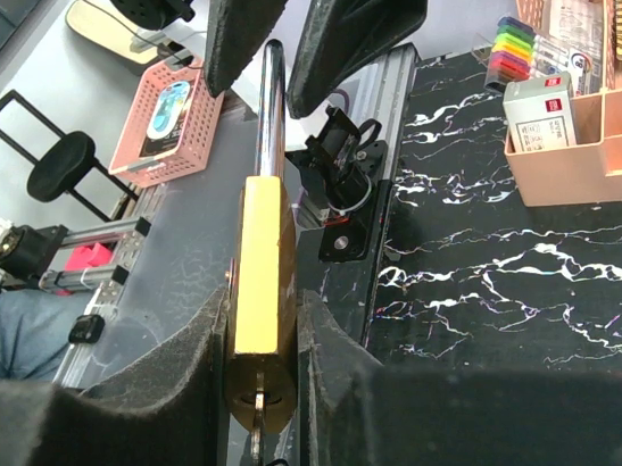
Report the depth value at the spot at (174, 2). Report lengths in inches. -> 17.6 in.
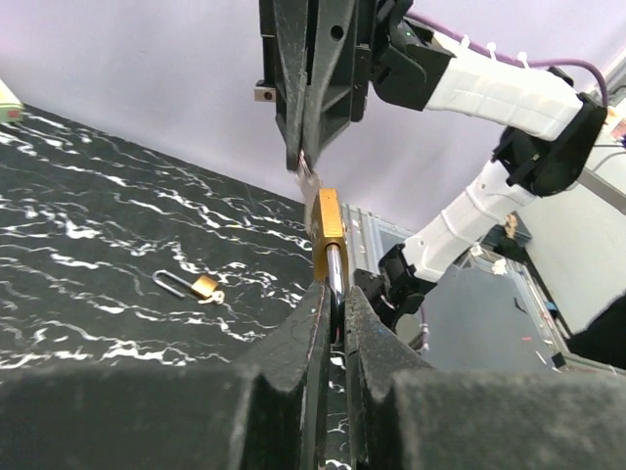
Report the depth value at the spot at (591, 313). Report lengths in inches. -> 93.9 in.
